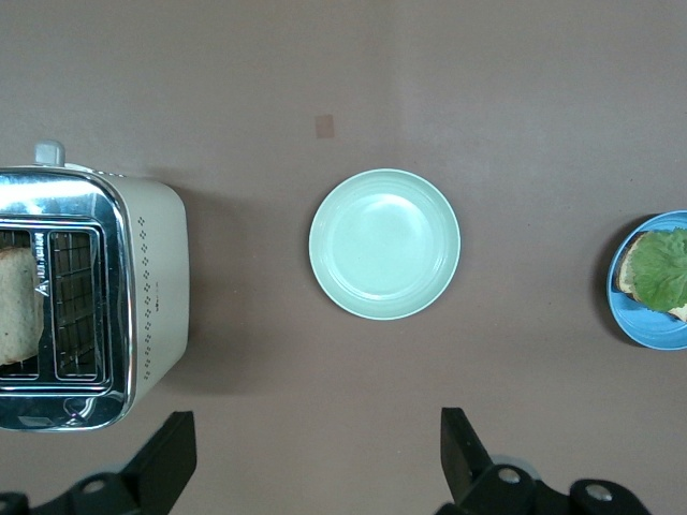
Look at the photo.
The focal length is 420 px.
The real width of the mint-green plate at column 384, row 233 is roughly 199 millimetres.
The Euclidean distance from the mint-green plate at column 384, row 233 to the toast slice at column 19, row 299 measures 401 millimetres.
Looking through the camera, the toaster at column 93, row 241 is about 369 millimetres away.
